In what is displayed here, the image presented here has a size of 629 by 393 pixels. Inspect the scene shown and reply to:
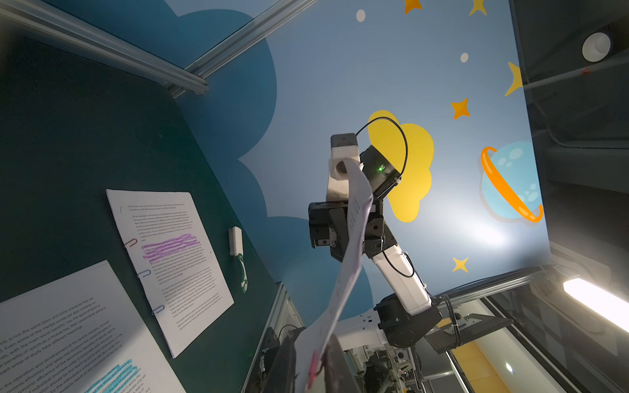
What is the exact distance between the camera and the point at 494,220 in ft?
2.404

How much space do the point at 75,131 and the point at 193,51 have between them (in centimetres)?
37.0

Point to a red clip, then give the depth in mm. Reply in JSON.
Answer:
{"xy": [131, 243], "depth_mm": 386}

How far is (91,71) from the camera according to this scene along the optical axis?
43.6cm

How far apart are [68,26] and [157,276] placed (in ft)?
1.281

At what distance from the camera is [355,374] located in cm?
147.1

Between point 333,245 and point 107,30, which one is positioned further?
point 107,30

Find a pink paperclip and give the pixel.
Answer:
[312,369]

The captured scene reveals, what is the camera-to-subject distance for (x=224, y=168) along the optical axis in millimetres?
750

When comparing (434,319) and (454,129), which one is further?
(454,129)

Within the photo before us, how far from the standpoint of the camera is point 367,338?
51.7 centimetres

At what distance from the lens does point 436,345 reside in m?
0.700

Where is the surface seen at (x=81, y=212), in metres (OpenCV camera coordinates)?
(-0.349, -0.003, 0.334)

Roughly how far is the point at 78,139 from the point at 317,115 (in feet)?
1.780

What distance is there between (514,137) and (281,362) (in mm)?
889

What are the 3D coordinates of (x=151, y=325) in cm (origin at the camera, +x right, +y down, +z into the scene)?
(-26.8, 17.5, 37.0)

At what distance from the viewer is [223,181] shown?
762 mm

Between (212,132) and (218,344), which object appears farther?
(212,132)

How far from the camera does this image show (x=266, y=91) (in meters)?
0.673
